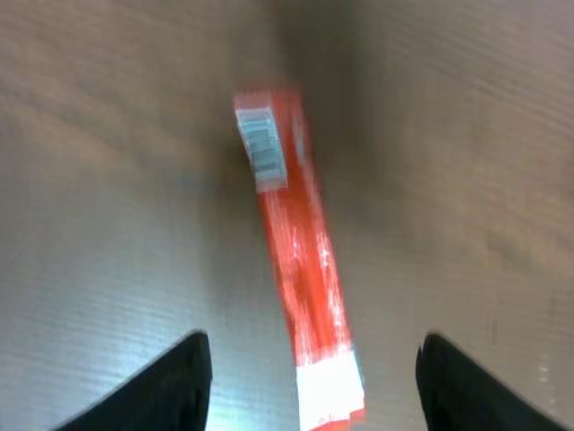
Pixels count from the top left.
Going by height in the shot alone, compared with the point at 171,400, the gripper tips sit higher.
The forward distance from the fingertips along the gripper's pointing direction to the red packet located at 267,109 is 11.1 centimeters.
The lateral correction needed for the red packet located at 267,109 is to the left.
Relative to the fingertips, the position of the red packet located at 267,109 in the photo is higher.
